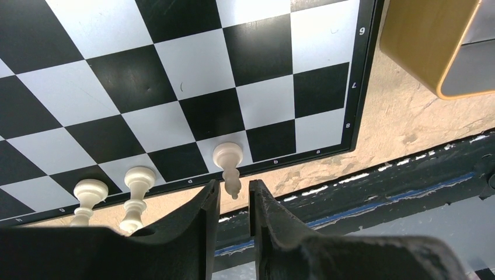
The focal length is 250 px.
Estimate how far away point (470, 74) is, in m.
0.13
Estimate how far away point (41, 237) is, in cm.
3.2
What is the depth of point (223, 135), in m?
0.16
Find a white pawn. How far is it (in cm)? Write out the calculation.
Pixel: (139, 175)
Endpoints: (126, 231), (143, 166)
Apparent size = √((143 - 126)² + (231 - 166)²) = 67 px
Real size ≈ 4.0 cm
Distance from the camera = focal length × real size / apparent size = 250 × 4.0 / 67 = 14.9 cm
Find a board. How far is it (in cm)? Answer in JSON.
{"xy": [143, 81], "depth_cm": 12.3}
